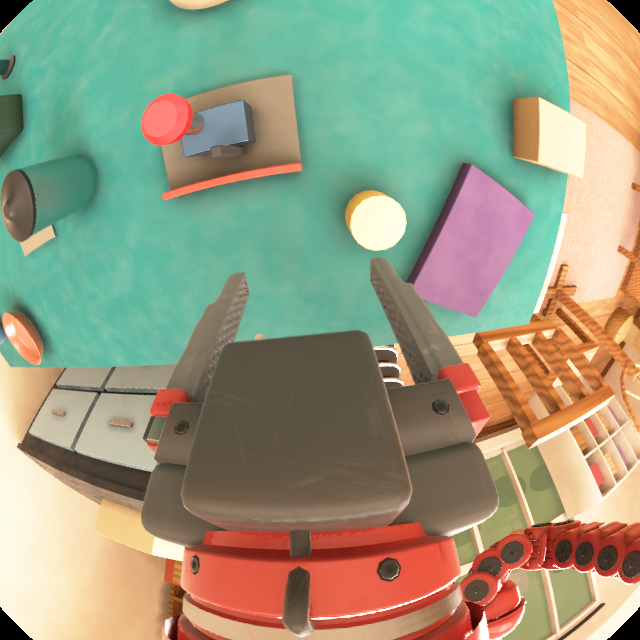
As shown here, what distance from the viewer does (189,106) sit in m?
0.12

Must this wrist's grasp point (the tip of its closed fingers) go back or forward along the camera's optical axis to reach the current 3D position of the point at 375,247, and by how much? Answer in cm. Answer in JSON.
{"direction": "forward", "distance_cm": 14.1}

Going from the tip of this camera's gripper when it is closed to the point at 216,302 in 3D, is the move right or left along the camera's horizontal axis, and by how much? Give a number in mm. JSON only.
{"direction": "left", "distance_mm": 47}

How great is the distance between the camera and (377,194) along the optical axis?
27.8cm

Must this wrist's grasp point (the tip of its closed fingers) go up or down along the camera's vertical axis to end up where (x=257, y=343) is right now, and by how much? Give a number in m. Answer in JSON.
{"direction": "down", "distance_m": 0.033}

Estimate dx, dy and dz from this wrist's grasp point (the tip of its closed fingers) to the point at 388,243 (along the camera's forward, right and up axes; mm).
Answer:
(138, 92, 66)

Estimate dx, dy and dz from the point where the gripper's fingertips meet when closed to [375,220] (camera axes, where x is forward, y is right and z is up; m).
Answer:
(0.117, 0.072, 0.087)

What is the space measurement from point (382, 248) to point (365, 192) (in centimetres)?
7.6

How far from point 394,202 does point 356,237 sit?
6.3 centimetres

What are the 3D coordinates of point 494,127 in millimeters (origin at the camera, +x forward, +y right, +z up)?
(243, 255, 282)

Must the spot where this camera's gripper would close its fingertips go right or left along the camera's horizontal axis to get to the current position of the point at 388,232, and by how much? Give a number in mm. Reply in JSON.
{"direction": "right", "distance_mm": 90}

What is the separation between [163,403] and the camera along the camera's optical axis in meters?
0.07

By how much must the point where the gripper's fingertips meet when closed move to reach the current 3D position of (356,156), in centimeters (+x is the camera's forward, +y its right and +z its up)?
(11.7, 5.4, 17.9)

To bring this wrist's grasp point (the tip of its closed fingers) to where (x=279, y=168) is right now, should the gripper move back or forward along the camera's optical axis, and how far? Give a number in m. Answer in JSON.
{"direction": "forward", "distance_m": 0.093}

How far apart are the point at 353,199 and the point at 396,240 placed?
7.6 cm

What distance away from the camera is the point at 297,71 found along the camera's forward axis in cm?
21.0

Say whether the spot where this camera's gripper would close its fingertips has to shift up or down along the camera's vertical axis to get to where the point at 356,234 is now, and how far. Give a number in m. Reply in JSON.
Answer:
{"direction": "up", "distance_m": 0.073}

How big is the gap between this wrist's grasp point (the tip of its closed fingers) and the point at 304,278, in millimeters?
222

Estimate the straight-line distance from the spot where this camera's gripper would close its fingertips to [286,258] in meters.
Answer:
0.21

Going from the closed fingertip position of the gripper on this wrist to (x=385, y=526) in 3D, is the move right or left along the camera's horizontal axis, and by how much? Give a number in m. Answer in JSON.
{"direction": "right", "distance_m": 0.019}
